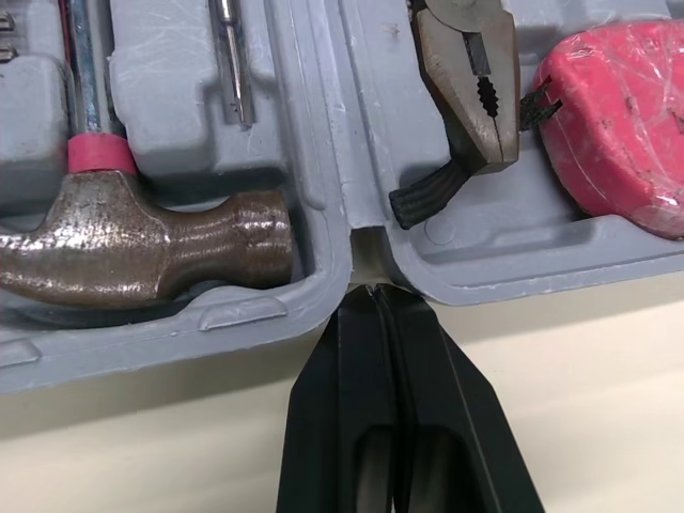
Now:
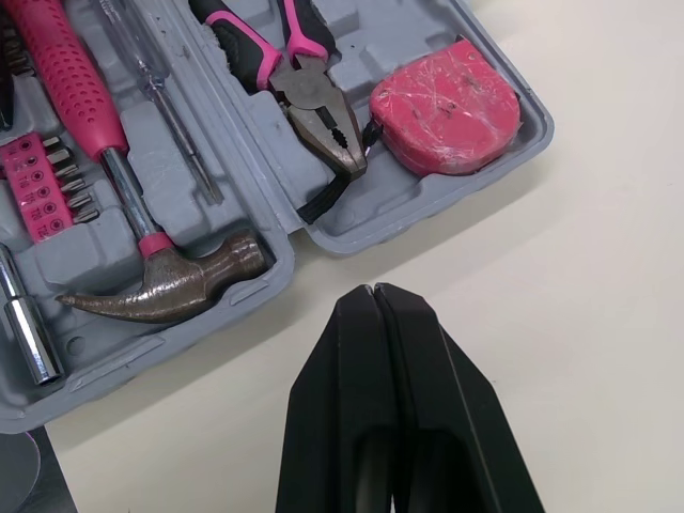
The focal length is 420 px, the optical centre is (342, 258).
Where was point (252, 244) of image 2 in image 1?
[282, 223]
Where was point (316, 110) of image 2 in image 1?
[465, 35]
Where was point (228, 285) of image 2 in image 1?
[207, 285]
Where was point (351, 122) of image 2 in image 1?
[513, 77]
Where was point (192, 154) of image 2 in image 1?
[229, 22]
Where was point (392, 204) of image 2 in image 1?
[524, 238]
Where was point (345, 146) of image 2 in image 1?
[493, 114]
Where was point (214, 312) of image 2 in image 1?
[162, 331]
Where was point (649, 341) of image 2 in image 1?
out of view
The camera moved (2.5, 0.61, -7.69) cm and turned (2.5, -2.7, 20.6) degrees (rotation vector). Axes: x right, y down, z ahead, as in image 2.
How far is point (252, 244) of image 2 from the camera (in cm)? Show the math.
In image 1: (282, 223)
Lens distortion: small
Without the rotation = (282, 223) rotated by (-2.5, 2.7, -20.6) degrees = (297, 261)
Shift in x = 297 - 252 = 45 px
Pixels from centre = 297 - 342 = -45 px
Depth = (focal length * move right - pixels from centre * move ahead) / shift = (420 * 2.5 - (-45) * (-7.69)) / 45 = (1050 - 346.05) / 45 = 703.95 / 45 = 15.6 cm
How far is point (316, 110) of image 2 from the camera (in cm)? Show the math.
In image 1: (465, 35)
Lens distortion: small
Without the rotation = (465, 35) rotated by (-2.5, 2.7, -20.6) degrees = (401, 24)
Shift in y = 24 - 110 = -86 px
Pixels from centre = 24 - 258 = -234 px
Depth = (focal length * move down - pixels from centre * move ahead) / shift = (420 * 0.61 - (-234) * (-7.69)) / (-86) = (256.2 - 1799.46) / (-86) = -1543.26 / (-86) = 17.9 cm
